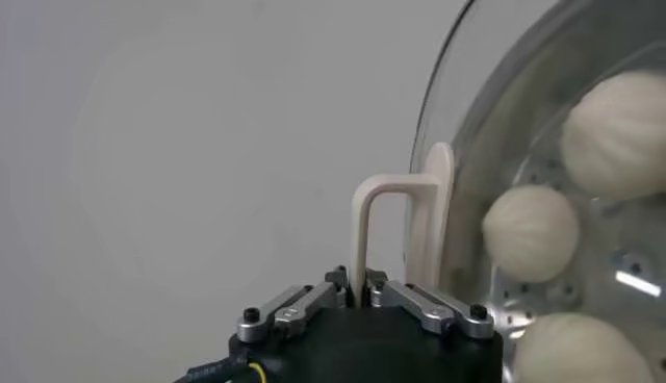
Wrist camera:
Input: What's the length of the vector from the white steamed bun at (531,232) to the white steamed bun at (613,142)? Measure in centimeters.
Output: 8.2 centimetres
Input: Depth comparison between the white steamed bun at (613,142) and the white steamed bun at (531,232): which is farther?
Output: The white steamed bun at (531,232)
